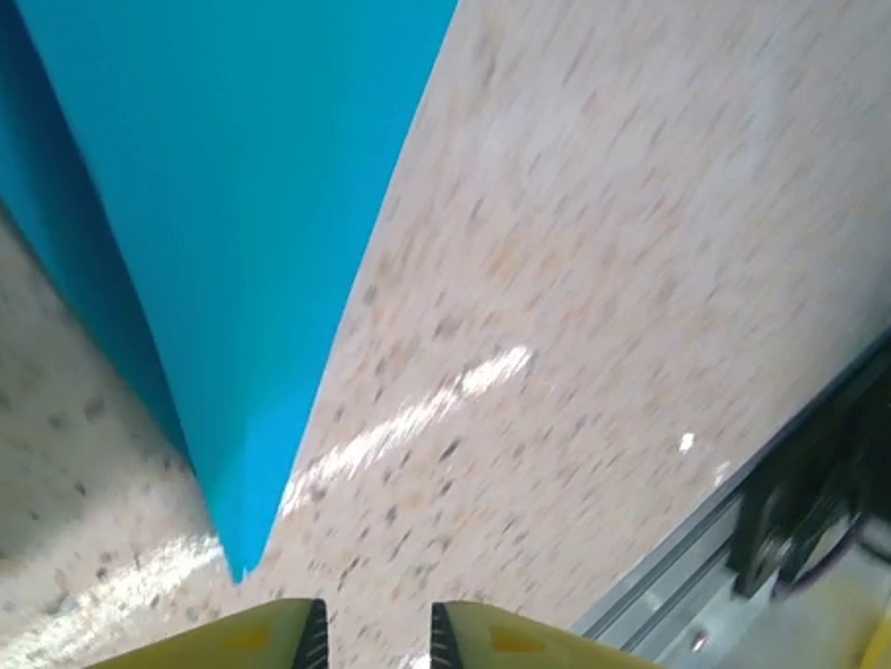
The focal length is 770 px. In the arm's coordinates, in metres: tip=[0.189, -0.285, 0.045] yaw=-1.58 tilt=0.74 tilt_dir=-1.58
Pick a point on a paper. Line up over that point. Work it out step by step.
Paper: at (232, 140)
Where the gripper would land: (221, 498)
Offset right in the image ≈ 0.008 m
Offset up in the image ≈ 0.053 m
Image right, in the arm's axes = (cos(yaw), sin(yaw)) = (cos(-1.58), sin(-1.58)) = (-0.009, -1.000)
Image up, in the arm's axes = (-sin(yaw), cos(yaw)) = (1.000, -0.009)
Move = offset right × image right + offset up × image up = 0.008 × (-0.009, -1.000) + 0.053 × (1.000, -0.009) = (0.053, -0.008) m
New position = tip + move = (0.189, -0.285) + (0.053, -0.008) = (0.242, -0.293) m
Distance to move = √(0.053² + (-0.008)²) = 0.054 m
Lined up already (within 0.02 m)? 0.054 ≥ 0.02, so no
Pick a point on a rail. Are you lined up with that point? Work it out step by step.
Rail: at (683, 571)
Where the gripper would land: (221, 498)
Offset right in the image ≈ 0.186 m
Offset up in the image ≈ -0.131 m
Image right, in the arm's axes = (cos(yaw), sin(yaw)) = (cos(-1.58), sin(-1.58)) = (-0.009, -1.000)
Image up, in the arm's axes = (-sin(yaw), cos(yaw)) = (1.000, -0.009)
Move = offset right × image right + offset up × image up = 0.186 × (-0.009, -1.000) + (-0.131) × (1.000, -0.009) = (-0.133, -0.185) m
New position = tip + move = (0.189, -0.285) + (-0.133, -0.185) = (0.056, -0.470) m
Distance to move = √((-0.133)² + (-0.185)²) = 0.228 m
Lined up (within 0.02 m)? 0.228 ≥ 0.02, so no
